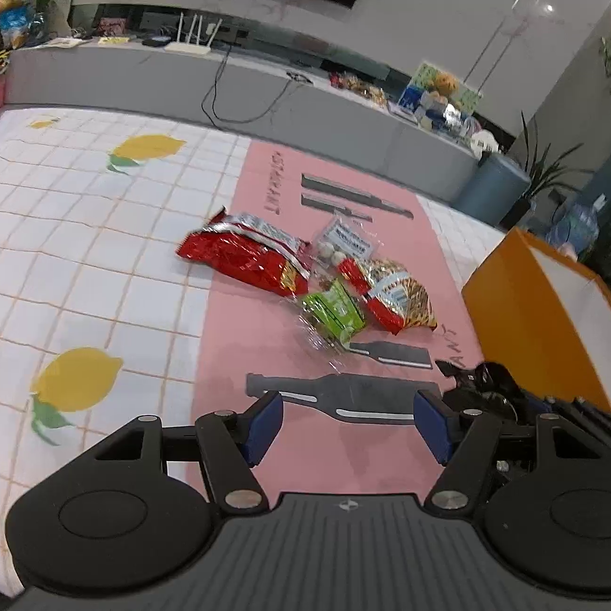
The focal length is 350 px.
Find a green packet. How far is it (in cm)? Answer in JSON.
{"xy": [332, 310], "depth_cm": 26.2}
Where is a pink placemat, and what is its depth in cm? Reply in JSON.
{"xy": [251, 332], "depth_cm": 26.3}
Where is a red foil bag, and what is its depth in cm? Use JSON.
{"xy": [243, 246], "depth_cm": 28.1}
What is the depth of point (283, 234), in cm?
31.9
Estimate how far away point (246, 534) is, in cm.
5.1
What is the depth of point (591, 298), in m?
0.428
